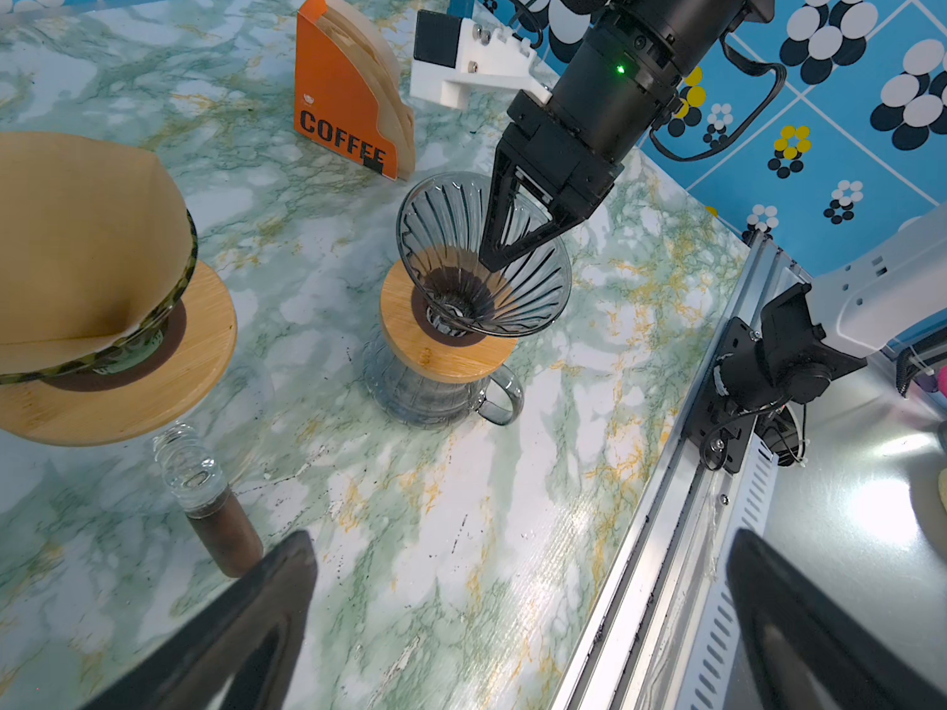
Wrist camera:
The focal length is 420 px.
Q1. Do we move right or left to line up with the brown paper coffee filter at <41, 232>?
A1. left

Q2. Would the jaws have to travel up or down in the wrist-cam image to be aimed directly at the brown paper coffee filter at <41, 232>?
A2. up

Q3. how far do I still have to push forward to be even with the brown paper coffee filter at <41, 232>
Use centimetres.
A3. 11.0

